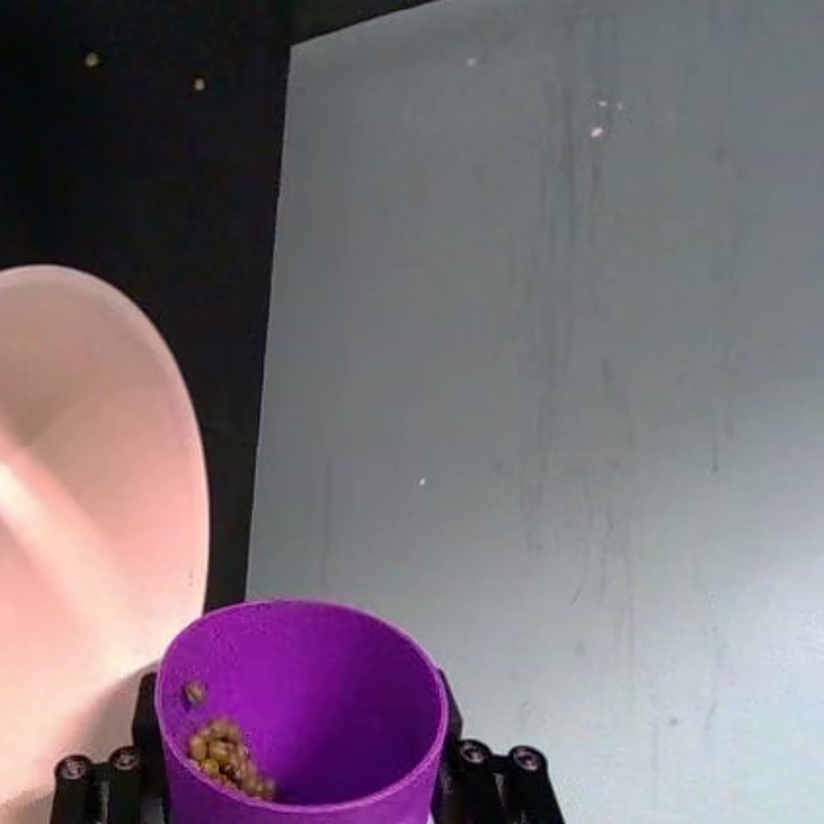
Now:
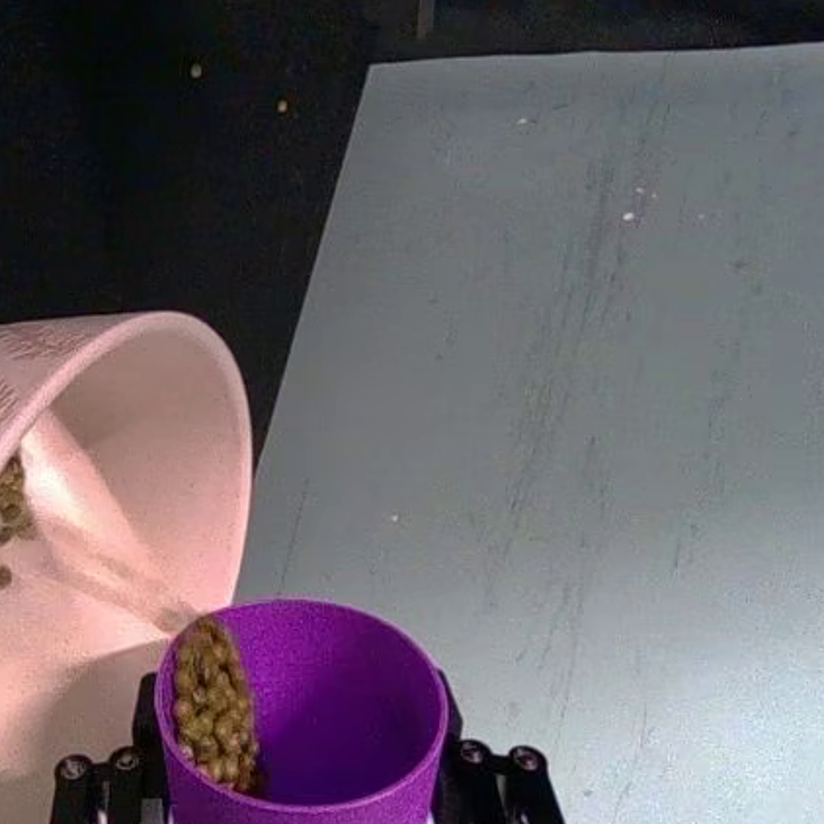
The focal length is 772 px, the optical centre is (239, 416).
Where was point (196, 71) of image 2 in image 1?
[91, 60]
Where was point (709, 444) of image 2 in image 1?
[726, 341]
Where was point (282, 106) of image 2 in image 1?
[198, 84]
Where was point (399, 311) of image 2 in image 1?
[386, 275]
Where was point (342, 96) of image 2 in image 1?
[266, 66]
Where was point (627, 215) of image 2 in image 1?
[595, 131]
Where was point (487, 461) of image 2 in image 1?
[503, 406]
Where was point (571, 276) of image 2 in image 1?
[550, 204]
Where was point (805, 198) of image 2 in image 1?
[774, 73]
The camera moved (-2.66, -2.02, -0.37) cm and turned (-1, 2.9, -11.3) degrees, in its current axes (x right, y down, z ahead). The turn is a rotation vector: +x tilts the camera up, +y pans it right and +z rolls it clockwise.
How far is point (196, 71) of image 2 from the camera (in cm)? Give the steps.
Match in image 1: (91, 60)
Lens distortion: small
Corrected for the turn = (91, 60) rotated by (1, -2.9, 11.3) degrees = (125, 14)
Disparity in x = 125 - 196 = -71 px
Pixels from centre = 125 - 239 = -114 px
Depth = (focal length * move right - pixels from centre * move ahead) / disparity = (772 * (-2.66) - (-114) * (-0.37)) / (-71) = (-2053.52 - 42.18) / (-71) = -2095.7 / (-71) = 29.5 cm
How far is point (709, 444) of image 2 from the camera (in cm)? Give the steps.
Match in image 1: (726, 341)
Lens distortion: small
Corrected for the turn = (726, 341) rotated by (1, -2.9, 11.3) degrees = (680, 420)
Disparity in x = 680 - 709 = -29 px
Pixels from centre = 680 - 239 = 441 px
Depth = (focal length * move right - pixels from centre * move ahead) / disparity = (772 * (-2.66) - 441 * (-0.37)) / (-29) = (-2053.52 - (-163.17)) / (-29) = -1890.35 / (-29) = 65.2 cm
